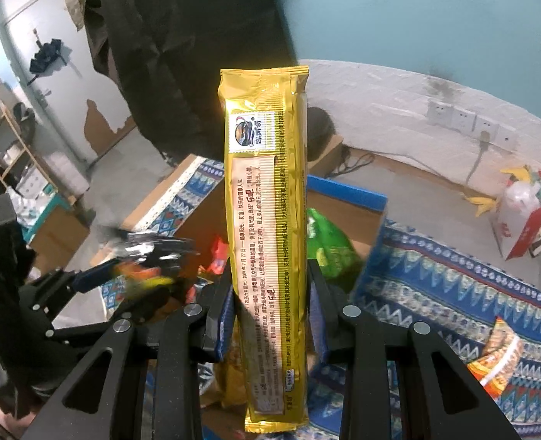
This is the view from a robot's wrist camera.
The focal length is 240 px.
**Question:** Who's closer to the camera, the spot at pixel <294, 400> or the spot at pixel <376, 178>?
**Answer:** From the camera's viewpoint, the closer of the spot at pixel <294, 400> and the spot at pixel <376, 178> is the spot at pixel <294, 400>.

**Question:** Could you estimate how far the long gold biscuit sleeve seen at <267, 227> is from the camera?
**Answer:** The long gold biscuit sleeve seen at <267, 227> has a depth from the camera of 9 centimetres.

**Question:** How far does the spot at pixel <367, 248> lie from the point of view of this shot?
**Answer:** The camera sees the spot at pixel <367, 248> at a depth of 32 centimetres.

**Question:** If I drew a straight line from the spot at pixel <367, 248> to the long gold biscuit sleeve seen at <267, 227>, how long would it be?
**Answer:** The real-world distance between the spot at pixel <367, 248> and the long gold biscuit sleeve seen at <267, 227> is approximately 27 centimetres.

